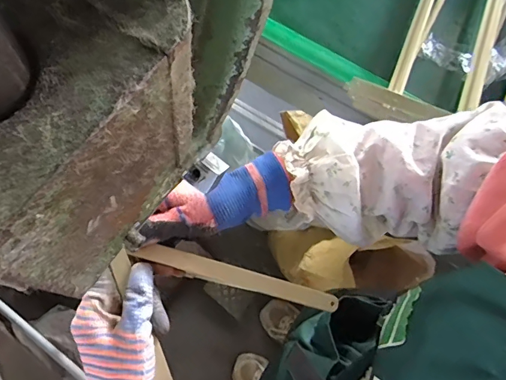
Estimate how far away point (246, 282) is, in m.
0.391
